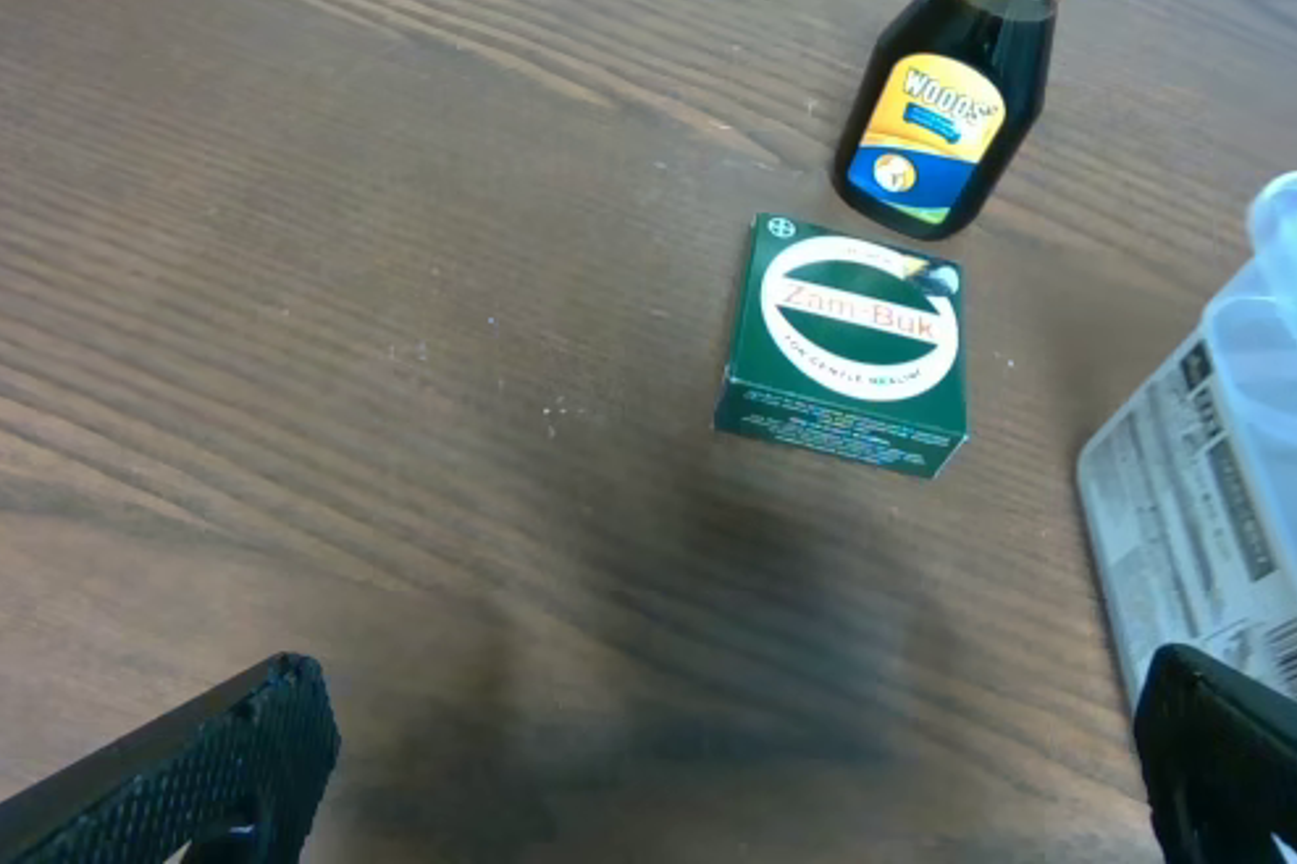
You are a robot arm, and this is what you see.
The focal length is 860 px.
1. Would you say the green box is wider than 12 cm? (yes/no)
No
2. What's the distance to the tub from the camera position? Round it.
16 cm
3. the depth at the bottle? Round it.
25 cm
